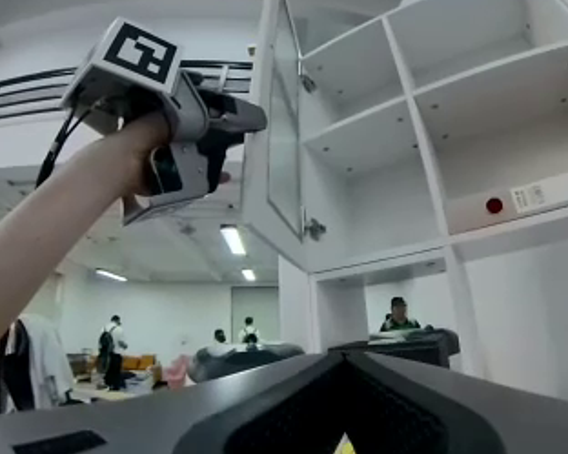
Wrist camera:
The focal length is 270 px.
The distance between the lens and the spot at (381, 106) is 20.9 in.
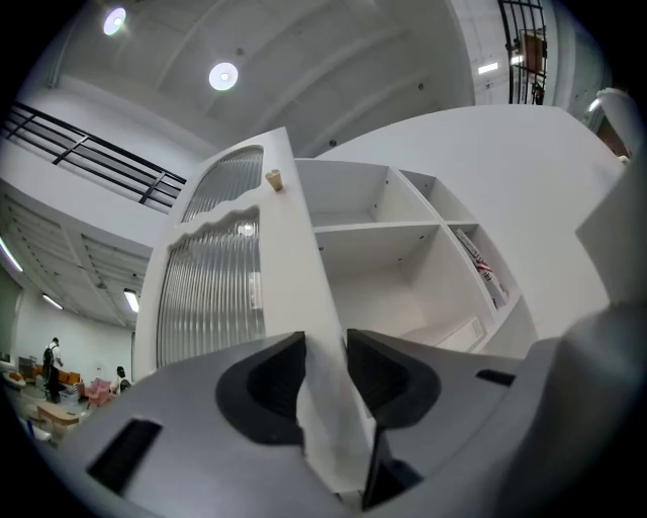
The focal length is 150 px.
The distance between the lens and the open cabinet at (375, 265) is 19.5 in.
